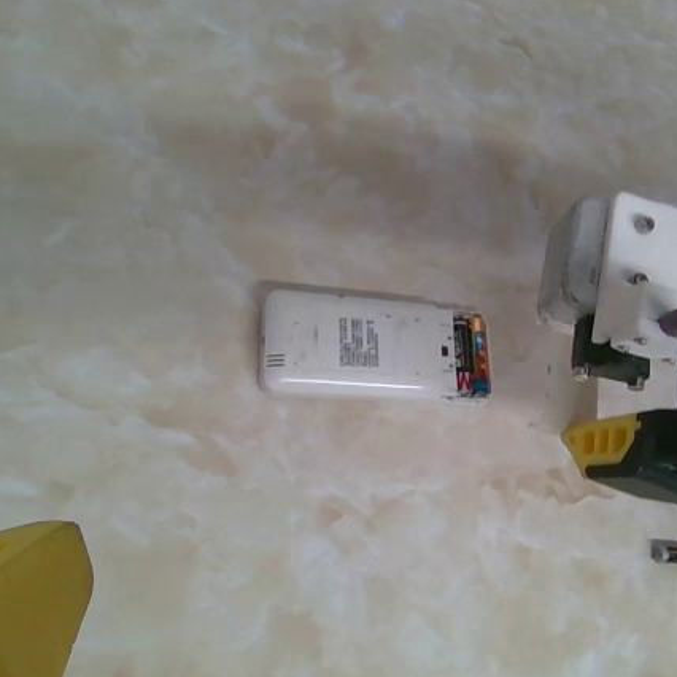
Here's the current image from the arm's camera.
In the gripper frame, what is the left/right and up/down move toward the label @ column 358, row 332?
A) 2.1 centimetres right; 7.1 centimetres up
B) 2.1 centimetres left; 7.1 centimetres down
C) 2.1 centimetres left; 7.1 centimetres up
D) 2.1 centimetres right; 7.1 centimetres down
B) 2.1 centimetres left; 7.1 centimetres down
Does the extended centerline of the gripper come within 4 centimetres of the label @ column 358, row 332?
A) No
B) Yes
A) No
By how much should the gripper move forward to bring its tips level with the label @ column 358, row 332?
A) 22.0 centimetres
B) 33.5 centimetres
A) 22.0 centimetres
